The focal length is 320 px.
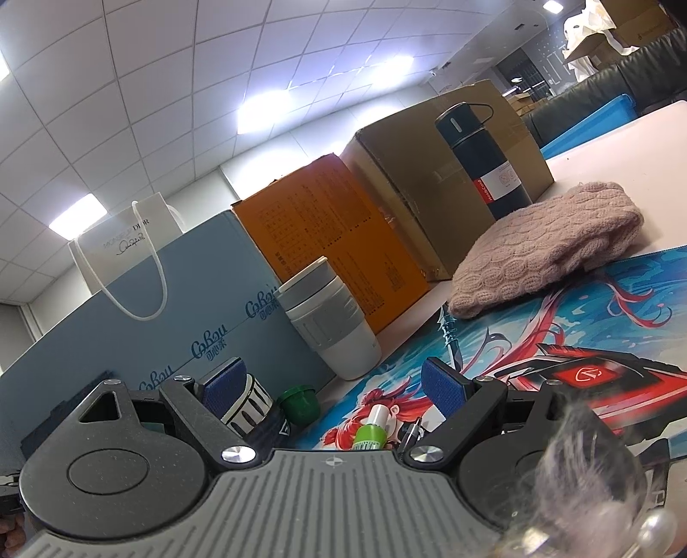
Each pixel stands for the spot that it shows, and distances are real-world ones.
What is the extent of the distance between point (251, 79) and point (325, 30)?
86.1 cm

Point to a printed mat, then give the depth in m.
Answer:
(579,317), 0.191 m

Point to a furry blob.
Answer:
(597, 463)

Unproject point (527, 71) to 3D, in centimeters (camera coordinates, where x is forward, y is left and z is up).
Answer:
(456.1, -403.3, 438.7)

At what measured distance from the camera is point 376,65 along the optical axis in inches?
142.04

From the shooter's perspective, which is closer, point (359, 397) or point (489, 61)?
point (359, 397)

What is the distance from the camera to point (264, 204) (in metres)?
0.459

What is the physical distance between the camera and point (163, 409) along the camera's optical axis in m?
0.081

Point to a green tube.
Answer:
(369,434)

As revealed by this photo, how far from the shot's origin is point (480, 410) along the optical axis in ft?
0.238

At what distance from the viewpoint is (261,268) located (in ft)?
1.353

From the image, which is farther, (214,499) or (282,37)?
(282,37)

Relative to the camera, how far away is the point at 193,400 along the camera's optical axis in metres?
0.079

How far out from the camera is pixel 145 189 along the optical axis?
10.070 ft

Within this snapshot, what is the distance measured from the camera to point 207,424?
0.223 ft

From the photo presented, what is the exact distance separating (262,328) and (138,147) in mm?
2853

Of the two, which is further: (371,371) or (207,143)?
(207,143)

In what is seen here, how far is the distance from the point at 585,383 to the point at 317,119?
16.187 feet

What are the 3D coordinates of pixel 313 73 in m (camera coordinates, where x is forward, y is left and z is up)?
(3.047, 0.199, 2.391)

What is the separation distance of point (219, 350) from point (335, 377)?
0.517 feet
